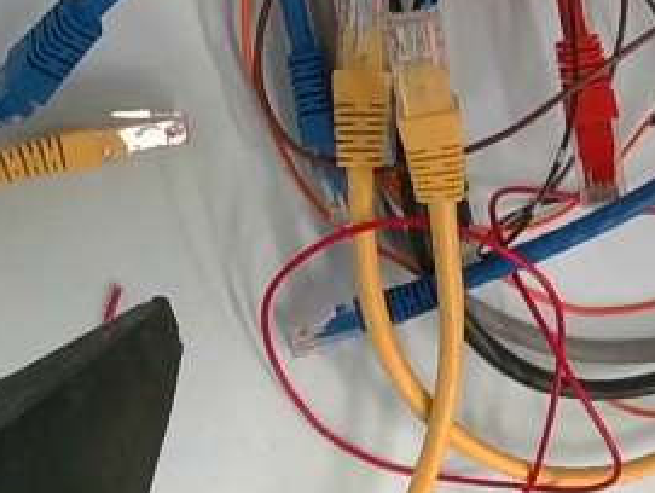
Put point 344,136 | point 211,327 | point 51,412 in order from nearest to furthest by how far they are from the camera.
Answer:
point 51,412 < point 344,136 < point 211,327

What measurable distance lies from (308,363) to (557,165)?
91 millimetres

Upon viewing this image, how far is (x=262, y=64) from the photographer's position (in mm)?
242

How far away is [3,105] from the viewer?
8.53 inches

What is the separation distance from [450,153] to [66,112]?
95mm

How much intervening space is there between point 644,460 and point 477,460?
0.060 metres

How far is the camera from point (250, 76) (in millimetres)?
235

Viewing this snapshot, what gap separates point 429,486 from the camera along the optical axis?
9.64 inches

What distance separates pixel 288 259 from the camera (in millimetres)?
255

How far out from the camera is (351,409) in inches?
10.53

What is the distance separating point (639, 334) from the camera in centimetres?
28.7

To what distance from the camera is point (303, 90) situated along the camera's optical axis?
226 millimetres

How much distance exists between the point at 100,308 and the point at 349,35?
0.302 feet

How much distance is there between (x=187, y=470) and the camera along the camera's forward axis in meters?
0.258

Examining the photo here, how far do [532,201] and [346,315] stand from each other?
0.066 metres

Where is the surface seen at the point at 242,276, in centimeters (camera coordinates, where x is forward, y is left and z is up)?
(25.2, 2.1, -0.8)

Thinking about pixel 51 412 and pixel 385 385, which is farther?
pixel 385 385

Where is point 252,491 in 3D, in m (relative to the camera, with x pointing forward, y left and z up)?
(0.264, 0.019, -0.066)

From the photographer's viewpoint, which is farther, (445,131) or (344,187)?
(344,187)

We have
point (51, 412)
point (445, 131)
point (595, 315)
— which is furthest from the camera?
point (595, 315)

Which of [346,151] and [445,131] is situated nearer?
[445,131]

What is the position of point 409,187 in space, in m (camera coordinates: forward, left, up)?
(0.240, -0.021, 0.015)

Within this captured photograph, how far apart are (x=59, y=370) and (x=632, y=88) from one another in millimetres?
204
